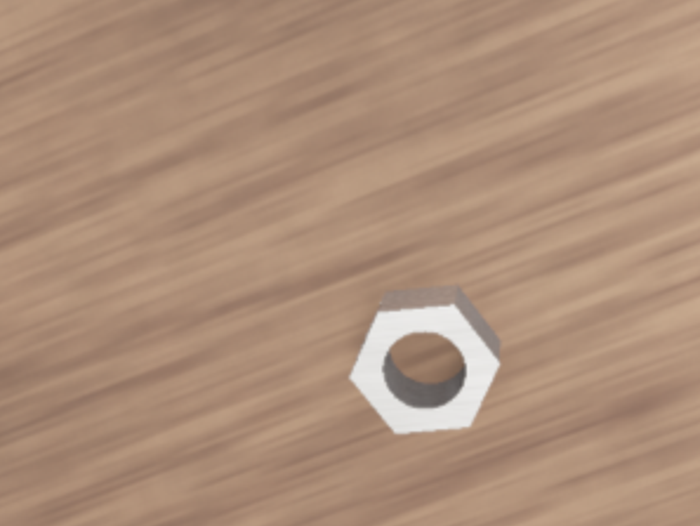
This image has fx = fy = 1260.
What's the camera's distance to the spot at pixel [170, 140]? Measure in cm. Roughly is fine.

19 centimeters

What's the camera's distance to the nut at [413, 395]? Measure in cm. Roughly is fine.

19 centimeters

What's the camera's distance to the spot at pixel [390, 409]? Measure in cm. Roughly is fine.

19 centimeters

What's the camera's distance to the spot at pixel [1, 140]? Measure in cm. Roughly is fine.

19 centimeters

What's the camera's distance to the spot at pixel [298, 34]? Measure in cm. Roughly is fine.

18 centimeters

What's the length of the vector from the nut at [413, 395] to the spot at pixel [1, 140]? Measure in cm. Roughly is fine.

7 centimeters

